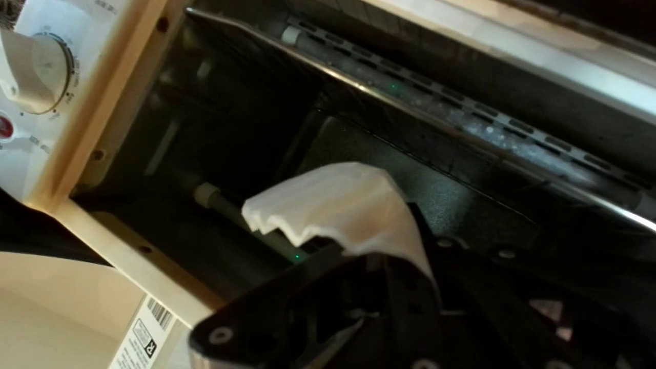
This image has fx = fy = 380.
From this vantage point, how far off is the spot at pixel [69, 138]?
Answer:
The spot at pixel [69, 138] sits 189mm from the camera.
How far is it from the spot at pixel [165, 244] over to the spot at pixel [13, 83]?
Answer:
Taking depth into account, the spot at pixel [165, 244] and the spot at pixel [13, 83] are 101mm apart.
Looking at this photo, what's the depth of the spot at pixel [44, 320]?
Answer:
From the look of it, the spot at pixel [44, 320] is 2167mm from the camera.
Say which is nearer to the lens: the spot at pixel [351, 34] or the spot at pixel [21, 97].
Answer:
Of the spot at pixel [351, 34] and the spot at pixel [21, 97], the camera is closer to the spot at pixel [21, 97].
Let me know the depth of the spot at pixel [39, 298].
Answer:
The range from the camera to the spot at pixel [39, 298] is 2224mm.
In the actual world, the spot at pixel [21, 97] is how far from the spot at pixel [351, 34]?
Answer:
The vector from the spot at pixel [21, 97] to the spot at pixel [351, 34] has a length of 184mm.
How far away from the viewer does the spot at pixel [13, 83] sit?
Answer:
The spot at pixel [13, 83] sits 172mm from the camera.
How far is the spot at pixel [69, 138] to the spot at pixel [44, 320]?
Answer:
The distance separating the spot at pixel [69, 138] and the spot at pixel [44, 320] is roughly 2619mm.
